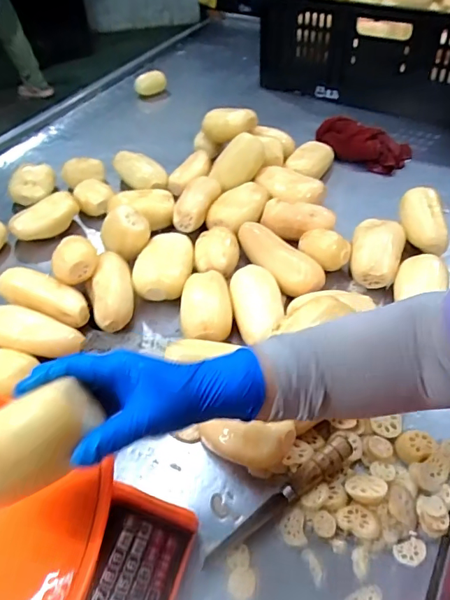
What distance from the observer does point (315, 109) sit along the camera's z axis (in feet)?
3.862

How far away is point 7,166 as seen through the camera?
106.3 cm

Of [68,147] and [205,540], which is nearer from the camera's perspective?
[205,540]

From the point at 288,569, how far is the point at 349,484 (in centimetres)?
11.0

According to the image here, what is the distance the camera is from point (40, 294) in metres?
0.685

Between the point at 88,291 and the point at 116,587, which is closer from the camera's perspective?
the point at 116,587

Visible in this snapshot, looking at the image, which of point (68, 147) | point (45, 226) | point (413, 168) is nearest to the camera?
point (45, 226)

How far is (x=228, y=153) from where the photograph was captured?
85.5cm

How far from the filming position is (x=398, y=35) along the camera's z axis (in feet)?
3.347

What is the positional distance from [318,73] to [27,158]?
29.42 inches

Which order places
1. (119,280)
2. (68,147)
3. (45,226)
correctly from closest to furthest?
(119,280)
(45,226)
(68,147)

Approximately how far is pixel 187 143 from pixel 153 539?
3.226ft

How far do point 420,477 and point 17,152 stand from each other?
1.111 metres

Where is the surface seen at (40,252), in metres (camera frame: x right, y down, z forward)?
(-0.348, -0.091, 0.869)

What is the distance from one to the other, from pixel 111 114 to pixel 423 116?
796 mm

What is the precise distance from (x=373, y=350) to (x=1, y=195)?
36.24 inches

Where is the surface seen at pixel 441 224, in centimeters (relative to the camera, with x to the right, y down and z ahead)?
(34.9, -12.1, 74.1)

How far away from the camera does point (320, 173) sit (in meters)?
0.896

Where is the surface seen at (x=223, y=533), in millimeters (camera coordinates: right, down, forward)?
(-2, 253, 498)

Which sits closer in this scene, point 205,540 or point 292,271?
point 205,540

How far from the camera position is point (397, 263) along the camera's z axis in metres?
0.719

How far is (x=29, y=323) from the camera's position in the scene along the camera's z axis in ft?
2.165

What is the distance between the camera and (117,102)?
126.9cm
